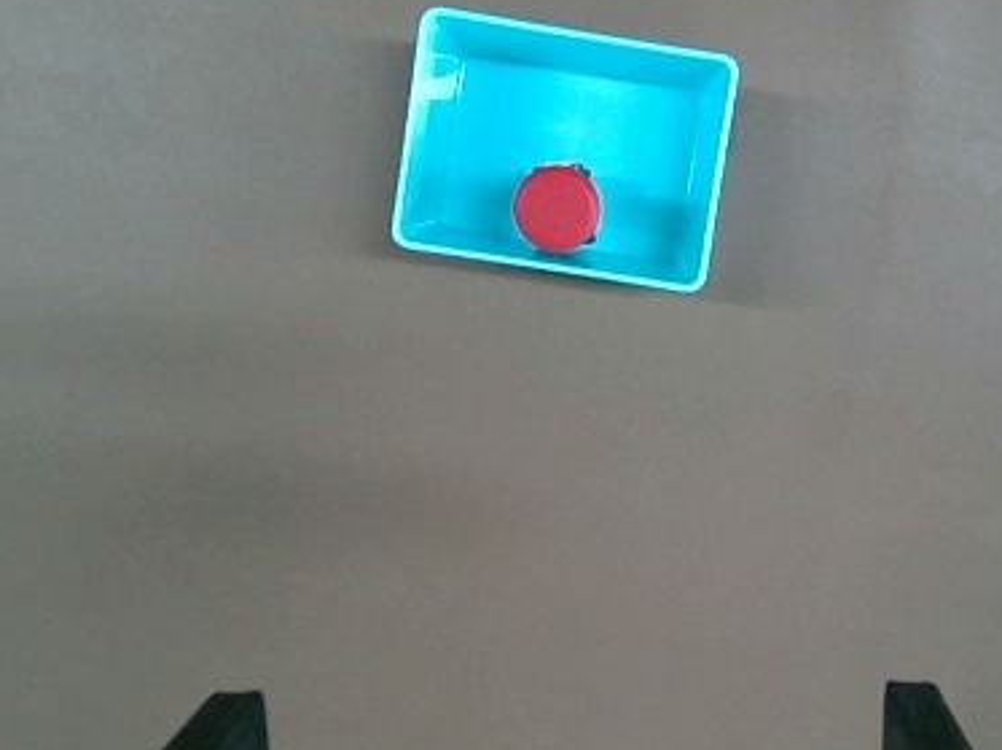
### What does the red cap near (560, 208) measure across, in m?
Approx. 0.038 meters

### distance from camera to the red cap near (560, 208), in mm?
Approx. 457 millimeters

